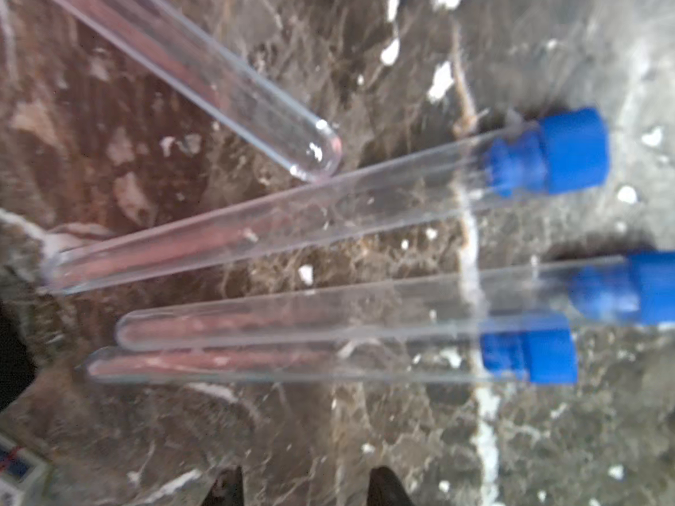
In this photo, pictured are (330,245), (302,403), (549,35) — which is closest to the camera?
(549,35)

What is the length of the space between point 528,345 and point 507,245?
25 mm

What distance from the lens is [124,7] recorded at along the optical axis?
0.310 feet

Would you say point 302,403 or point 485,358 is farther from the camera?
point 302,403

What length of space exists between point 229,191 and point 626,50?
0.096 metres

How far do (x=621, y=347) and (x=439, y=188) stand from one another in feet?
0.214

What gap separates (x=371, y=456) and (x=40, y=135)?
153 mm

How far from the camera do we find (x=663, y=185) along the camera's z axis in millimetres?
94

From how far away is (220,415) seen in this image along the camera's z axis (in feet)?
0.496

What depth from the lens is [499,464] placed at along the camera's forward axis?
137mm

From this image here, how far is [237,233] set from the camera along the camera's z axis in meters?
0.116

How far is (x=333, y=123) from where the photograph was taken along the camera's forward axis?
0.099 m

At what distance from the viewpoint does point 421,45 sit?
0.293 feet

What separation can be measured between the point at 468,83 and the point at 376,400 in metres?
0.095

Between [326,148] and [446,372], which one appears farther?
[446,372]

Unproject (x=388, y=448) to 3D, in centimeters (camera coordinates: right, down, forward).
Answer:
(1.8, 6.8, 14.3)

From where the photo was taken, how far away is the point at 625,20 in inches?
3.26

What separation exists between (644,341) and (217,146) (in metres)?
0.125

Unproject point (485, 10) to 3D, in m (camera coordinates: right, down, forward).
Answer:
(0.030, -0.047, 0.085)

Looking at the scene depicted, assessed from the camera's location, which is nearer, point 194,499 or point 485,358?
point 485,358

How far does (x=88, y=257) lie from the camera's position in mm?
130

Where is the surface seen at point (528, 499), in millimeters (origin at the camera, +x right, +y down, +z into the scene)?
(67, 82, 141)

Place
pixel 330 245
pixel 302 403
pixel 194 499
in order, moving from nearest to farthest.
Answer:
pixel 330 245 → pixel 302 403 → pixel 194 499
